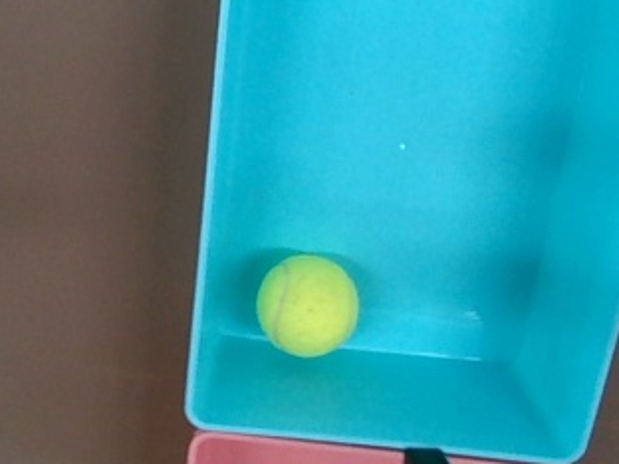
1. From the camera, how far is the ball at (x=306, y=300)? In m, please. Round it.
0.48 m
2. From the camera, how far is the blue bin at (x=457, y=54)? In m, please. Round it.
0.49 m
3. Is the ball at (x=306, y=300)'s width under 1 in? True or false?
False
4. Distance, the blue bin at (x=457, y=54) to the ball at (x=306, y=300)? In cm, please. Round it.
18 cm
